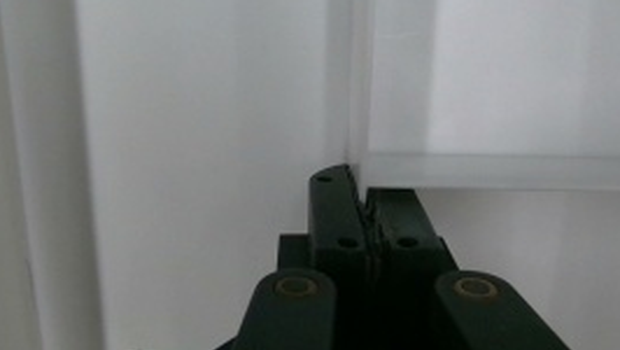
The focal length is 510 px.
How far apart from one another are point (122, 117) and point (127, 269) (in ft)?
0.178

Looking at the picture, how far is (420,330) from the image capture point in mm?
82

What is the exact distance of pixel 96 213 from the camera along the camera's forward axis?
0.177 metres

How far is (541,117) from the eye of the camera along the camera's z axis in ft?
0.500

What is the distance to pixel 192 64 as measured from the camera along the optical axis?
16.3 cm

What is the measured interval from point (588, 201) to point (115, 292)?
0.162 metres

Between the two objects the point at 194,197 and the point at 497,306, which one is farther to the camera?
the point at 194,197

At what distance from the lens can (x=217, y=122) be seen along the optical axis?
16.7 centimetres

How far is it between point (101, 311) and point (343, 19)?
5.24 inches

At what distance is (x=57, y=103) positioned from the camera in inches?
6.62

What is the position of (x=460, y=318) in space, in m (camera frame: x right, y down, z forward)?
(0.020, 0.019, 0.067)

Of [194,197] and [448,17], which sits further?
[194,197]

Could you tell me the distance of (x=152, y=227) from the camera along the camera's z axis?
17.7cm

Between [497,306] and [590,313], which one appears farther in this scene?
[590,313]

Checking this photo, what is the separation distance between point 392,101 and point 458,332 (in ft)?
0.337

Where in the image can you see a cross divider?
(576, 173)

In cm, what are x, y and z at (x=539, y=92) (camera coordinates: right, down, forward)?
(6.8, -2.4, 14.9)

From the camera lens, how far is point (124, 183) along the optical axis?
0.174 m
